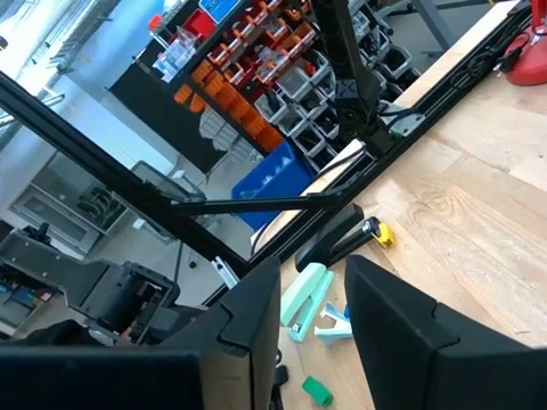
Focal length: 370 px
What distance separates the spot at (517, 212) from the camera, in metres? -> 0.42
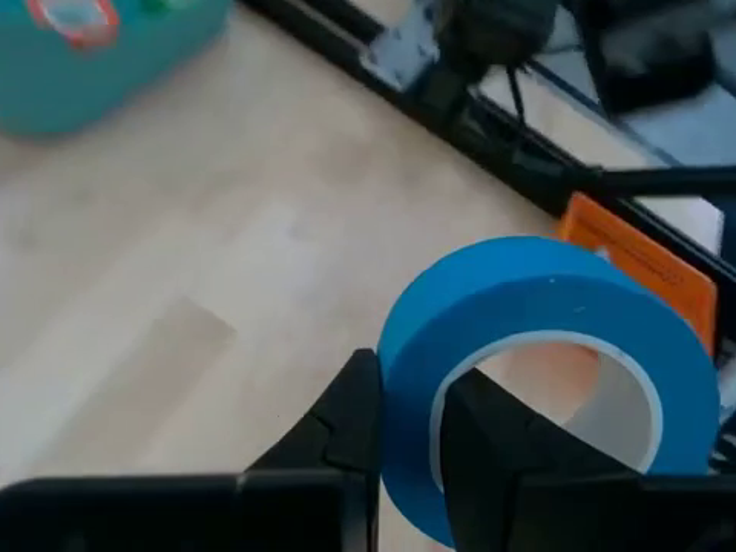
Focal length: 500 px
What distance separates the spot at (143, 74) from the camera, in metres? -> 0.38
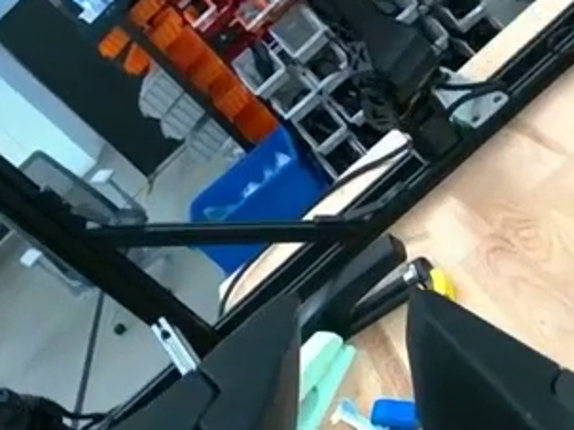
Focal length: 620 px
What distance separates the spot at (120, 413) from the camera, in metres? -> 0.80
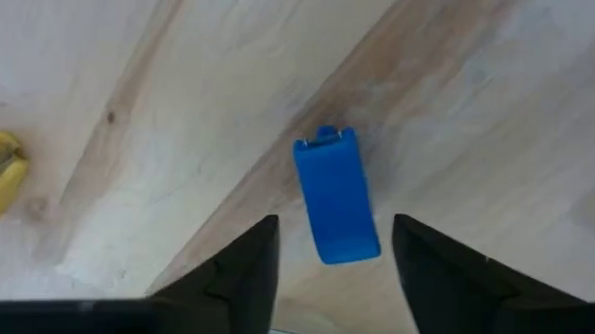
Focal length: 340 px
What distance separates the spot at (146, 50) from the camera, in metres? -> 0.10
